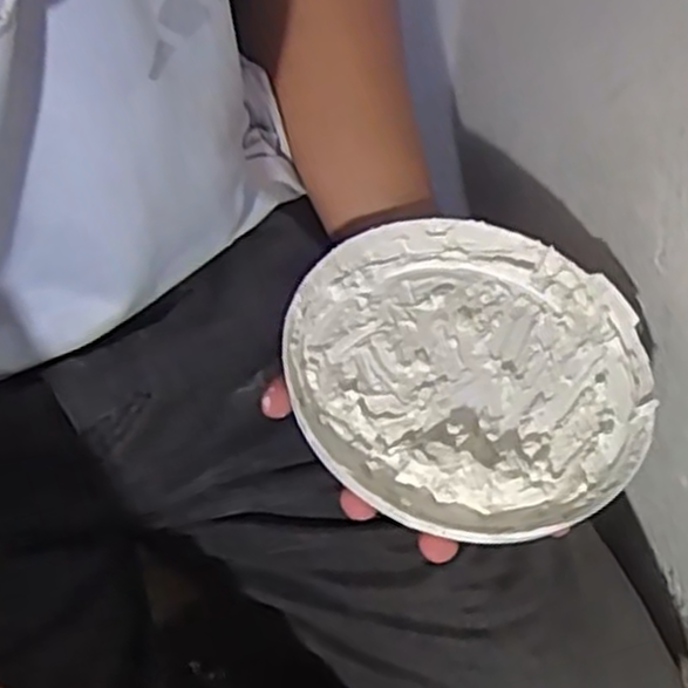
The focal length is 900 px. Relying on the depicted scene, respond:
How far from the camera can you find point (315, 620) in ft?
1.44

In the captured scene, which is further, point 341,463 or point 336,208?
point 336,208

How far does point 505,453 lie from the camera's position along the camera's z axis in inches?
15.39

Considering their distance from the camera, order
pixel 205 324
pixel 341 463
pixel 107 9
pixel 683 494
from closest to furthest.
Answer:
1. pixel 107 9
2. pixel 341 463
3. pixel 205 324
4. pixel 683 494

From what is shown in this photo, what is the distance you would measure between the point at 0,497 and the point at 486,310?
24.6cm

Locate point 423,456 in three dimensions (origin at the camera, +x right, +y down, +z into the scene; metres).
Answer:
(0.034, 0.048, 0.384)

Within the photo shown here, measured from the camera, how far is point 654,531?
514 mm

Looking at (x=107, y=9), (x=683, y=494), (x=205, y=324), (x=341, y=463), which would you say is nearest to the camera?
(x=107, y=9)

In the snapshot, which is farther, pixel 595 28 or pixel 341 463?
pixel 595 28

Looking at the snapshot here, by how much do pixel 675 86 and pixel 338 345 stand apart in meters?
0.19

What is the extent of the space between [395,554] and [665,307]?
186mm

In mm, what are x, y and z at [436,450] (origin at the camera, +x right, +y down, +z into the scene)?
(40, 46, 385)

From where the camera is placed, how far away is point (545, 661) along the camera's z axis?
0.41 meters

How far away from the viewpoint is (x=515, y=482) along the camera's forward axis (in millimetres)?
383

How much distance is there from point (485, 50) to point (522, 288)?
226 millimetres

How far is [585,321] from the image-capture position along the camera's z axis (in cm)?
45.1

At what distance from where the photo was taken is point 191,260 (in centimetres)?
41.7

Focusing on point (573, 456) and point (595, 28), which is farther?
point (595, 28)

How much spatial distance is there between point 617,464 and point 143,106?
0.824ft

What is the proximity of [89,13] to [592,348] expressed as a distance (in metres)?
0.28

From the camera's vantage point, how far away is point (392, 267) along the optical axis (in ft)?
1.50

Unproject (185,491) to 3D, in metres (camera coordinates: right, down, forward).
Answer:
(-0.074, 0.069, 0.421)

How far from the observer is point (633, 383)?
0.43 m
